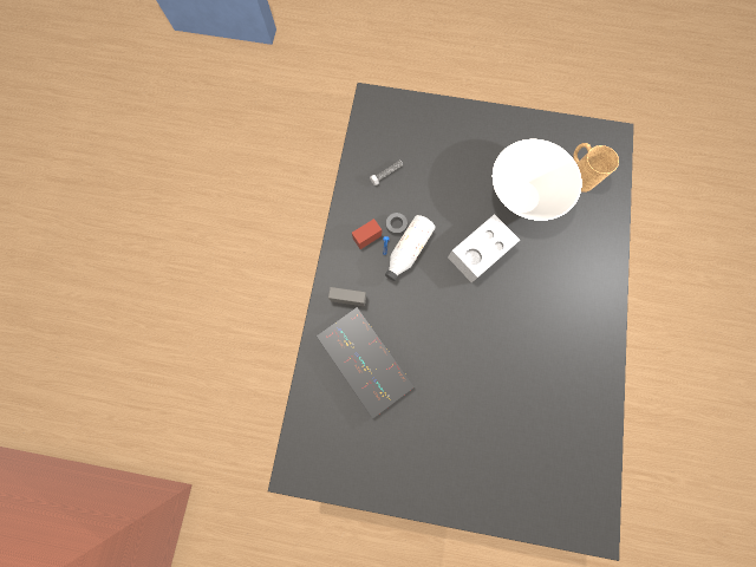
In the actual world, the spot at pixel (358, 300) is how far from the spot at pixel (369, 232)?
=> 17.1 cm
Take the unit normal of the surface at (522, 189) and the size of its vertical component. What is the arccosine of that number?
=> 0°
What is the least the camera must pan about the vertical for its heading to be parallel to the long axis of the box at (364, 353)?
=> 35°
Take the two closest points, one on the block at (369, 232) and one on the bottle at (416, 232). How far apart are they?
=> 4.9 cm
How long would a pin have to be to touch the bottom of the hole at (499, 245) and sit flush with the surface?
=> 1.2 cm
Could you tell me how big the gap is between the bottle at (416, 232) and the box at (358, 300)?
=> 6.5 cm
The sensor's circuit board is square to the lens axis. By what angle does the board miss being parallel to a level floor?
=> 12°
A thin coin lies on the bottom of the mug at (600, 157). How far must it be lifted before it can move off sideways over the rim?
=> 9.3 cm
